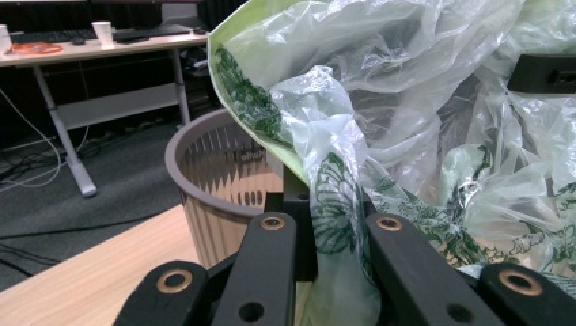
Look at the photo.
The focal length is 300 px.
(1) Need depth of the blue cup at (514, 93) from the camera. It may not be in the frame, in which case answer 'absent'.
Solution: absent
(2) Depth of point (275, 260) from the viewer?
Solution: ~2.4 inches
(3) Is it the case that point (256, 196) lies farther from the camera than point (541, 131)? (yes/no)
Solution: yes
